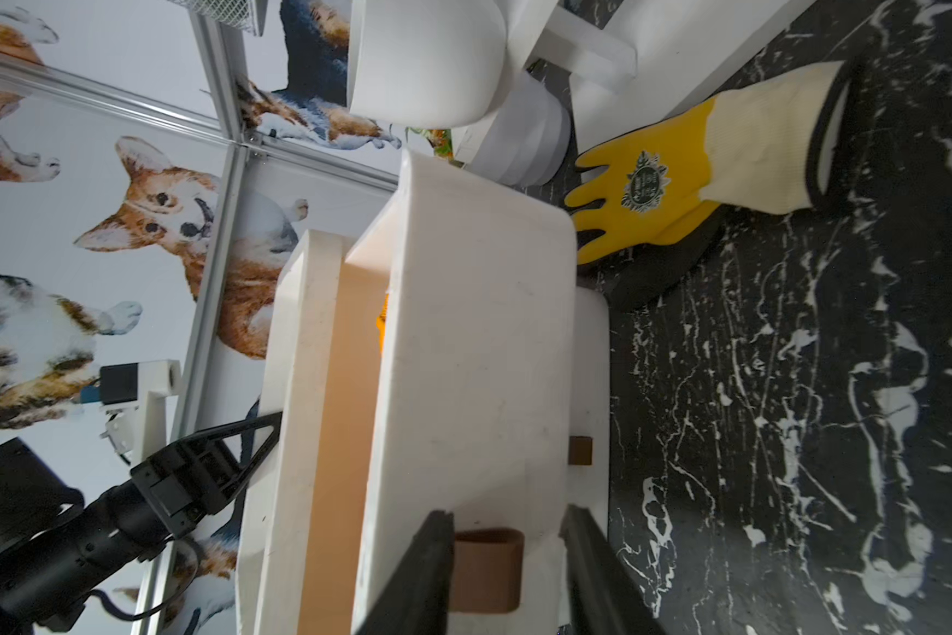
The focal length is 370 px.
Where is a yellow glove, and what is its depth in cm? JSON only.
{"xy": [745, 151], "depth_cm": 22.6}
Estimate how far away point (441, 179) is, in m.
0.129
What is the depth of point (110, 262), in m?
0.627
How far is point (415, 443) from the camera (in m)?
0.113
